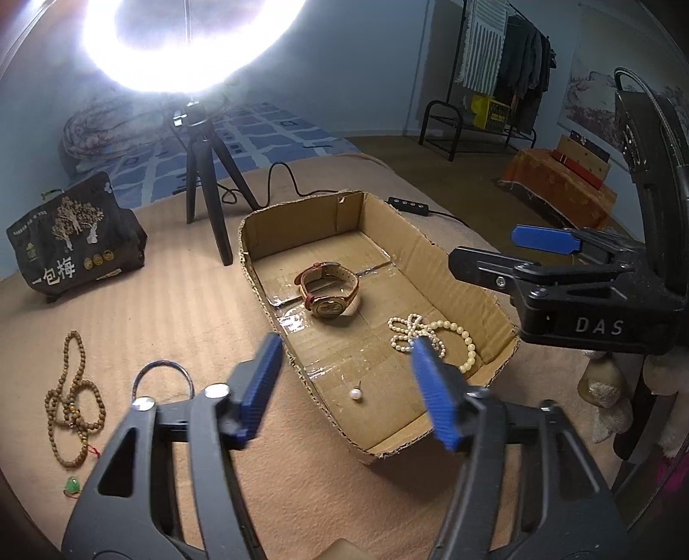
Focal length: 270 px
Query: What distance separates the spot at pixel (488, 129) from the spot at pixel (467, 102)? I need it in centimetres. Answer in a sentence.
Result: Measured point to point, the spot at pixel (488, 129) and the spot at pixel (467, 102) are 28.8 cm apart.
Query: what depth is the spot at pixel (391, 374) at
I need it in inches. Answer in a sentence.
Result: The spot at pixel (391, 374) is at a depth of 8.6 in.
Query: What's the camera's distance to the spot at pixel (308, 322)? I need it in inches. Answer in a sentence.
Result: In camera coordinates, the spot at pixel (308, 322) has a depth of 10.0 in.
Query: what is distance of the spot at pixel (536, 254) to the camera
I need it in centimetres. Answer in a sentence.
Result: The spot at pixel (536, 254) appears at a camera distance of 95.6 cm.
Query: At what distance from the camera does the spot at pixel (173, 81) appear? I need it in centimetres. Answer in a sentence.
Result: Along the camera's viewing axis, the spot at pixel (173, 81) is 17.8 cm out.
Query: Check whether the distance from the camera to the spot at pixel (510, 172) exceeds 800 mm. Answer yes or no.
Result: yes
